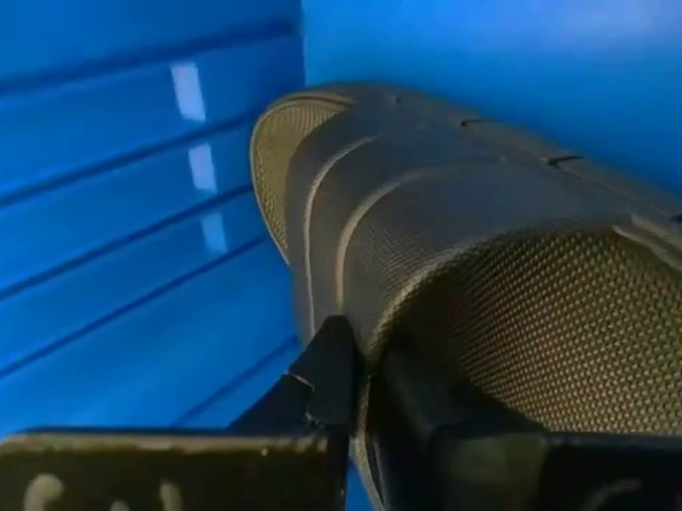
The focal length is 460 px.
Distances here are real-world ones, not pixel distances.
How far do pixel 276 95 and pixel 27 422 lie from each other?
14.9cm

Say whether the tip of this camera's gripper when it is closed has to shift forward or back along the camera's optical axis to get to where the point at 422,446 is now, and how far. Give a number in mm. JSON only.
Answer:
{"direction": "back", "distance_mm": 48}

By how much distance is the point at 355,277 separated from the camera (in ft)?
0.332

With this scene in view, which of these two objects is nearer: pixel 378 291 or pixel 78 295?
pixel 378 291

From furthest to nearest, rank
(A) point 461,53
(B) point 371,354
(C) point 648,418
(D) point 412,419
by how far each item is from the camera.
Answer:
(A) point 461,53 > (C) point 648,418 > (B) point 371,354 > (D) point 412,419

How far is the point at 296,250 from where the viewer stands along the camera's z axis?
149 millimetres

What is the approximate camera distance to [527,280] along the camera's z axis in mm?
116

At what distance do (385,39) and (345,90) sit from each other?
2.2 centimetres

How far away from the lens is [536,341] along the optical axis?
12.1cm

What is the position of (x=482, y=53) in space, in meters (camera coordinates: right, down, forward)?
(0.042, -0.060, 0.138)

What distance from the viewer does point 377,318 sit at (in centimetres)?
8.9

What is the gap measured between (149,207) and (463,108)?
0.110m

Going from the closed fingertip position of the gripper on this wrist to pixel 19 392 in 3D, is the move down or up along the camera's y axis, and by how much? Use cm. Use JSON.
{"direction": "down", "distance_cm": 2.7}

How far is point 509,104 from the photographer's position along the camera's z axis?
13.9 centimetres

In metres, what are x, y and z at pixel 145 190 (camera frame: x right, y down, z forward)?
(-0.068, -0.022, 0.155)

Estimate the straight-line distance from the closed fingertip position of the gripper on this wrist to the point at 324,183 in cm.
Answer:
4.4

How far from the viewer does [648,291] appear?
0.327 feet

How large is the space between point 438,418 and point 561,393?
0.075 meters

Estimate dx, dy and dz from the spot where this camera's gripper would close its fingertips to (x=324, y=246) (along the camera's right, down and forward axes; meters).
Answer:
(-0.008, -0.023, 0.011)

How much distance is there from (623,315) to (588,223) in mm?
29

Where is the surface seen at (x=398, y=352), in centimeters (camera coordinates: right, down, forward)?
(1.0, 1.8, 8.4)

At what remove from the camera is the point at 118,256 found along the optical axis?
6.17 inches

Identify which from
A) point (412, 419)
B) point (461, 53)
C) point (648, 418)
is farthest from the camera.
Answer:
point (461, 53)

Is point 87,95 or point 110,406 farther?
point 110,406

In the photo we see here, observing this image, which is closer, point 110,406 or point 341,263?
point 341,263

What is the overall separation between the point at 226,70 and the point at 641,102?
0.125 meters

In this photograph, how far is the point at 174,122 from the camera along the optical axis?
6.03 inches
